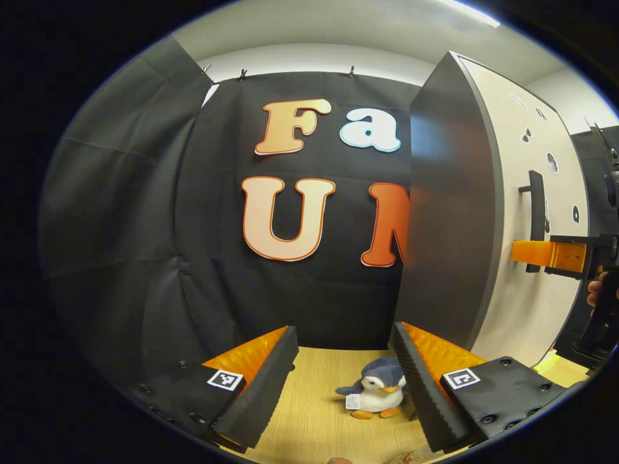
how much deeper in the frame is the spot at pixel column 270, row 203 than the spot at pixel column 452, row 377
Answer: 0.631 meters.
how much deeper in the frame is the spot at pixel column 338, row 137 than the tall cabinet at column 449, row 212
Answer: 0.379 meters.
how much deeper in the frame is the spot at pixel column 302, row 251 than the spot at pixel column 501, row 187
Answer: 0.492 meters.
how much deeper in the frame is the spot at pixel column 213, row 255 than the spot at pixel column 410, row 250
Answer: 0.266 meters.
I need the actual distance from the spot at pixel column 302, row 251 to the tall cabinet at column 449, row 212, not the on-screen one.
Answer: 0.465 meters.
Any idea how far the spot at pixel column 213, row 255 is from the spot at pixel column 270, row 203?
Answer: 0.321 meters.
